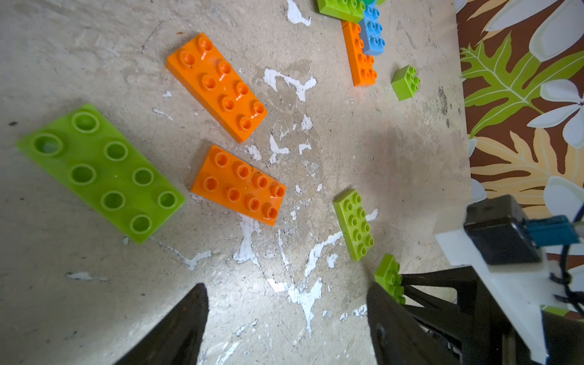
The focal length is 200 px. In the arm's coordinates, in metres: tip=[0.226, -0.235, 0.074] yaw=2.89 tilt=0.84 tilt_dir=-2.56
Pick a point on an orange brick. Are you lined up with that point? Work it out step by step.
Orange brick: at (197, 65)
Spot straight below the gripper: (236, 264)
Error right in the picture ≈ -0.033 m
Error up in the picture ≈ 0.122 m
Picture right, in the arm's axes = (cos(yaw), sin(yaw)) = (cos(2.89), sin(2.89)) = (-0.969, 0.249)
Picture up, in the arm's axes = (-sin(yaw), cos(yaw)) = (-0.249, -0.969)
Move = error right × picture right + error up × picture up = -0.033 × (-0.969, 0.249) + 0.122 × (-0.249, -0.969) = (0.002, -0.126) m
Target = tip + move = (0.226, -0.235) + (0.002, -0.126) = (0.228, -0.361) m
Length of the move = √(0.002² + (-0.126)²) = 0.126 m
Lined up (within 0.02 m)? 0.126 ≥ 0.02, so no
